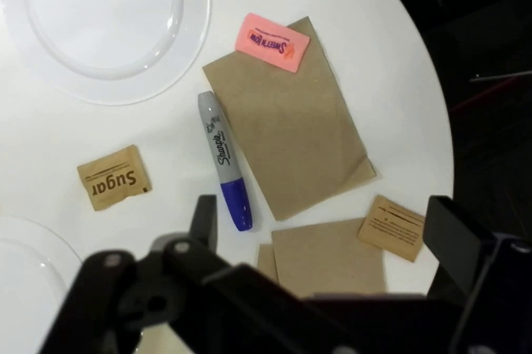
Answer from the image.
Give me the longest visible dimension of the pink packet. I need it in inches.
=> 2.4 inches
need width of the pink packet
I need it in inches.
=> 1.3 inches
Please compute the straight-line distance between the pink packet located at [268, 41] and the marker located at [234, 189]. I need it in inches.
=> 5.5 inches
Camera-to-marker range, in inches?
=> 14.4 inches
